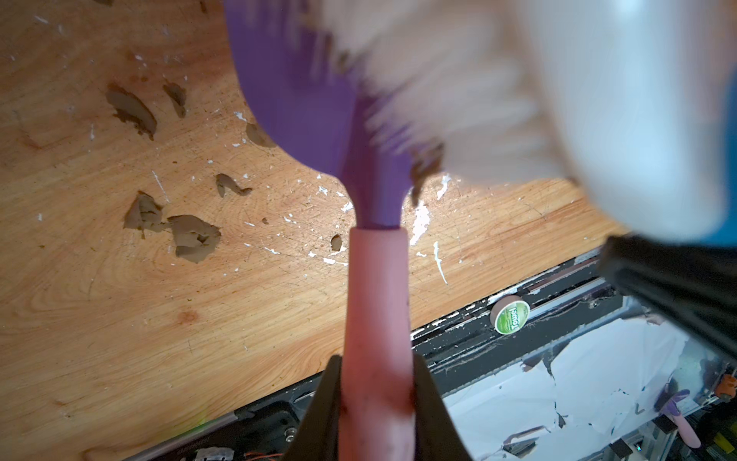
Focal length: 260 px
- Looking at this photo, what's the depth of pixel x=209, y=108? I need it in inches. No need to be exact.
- 7 in
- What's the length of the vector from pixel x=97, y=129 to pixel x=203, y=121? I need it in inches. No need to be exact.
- 2 in
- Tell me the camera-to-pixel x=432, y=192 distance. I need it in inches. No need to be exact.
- 9 in
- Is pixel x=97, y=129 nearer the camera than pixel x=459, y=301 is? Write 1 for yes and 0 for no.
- 1
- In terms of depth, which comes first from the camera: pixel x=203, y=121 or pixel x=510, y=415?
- pixel x=203, y=121
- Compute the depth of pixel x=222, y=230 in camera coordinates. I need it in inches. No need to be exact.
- 8 in
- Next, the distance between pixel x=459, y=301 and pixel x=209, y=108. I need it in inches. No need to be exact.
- 11 in
